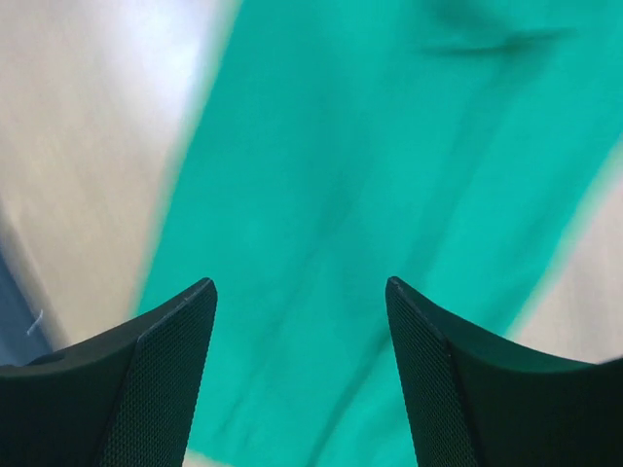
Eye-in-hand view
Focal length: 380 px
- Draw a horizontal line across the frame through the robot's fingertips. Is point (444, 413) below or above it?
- Below
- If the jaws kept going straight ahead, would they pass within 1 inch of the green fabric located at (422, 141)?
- No
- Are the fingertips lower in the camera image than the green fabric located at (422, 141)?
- Yes
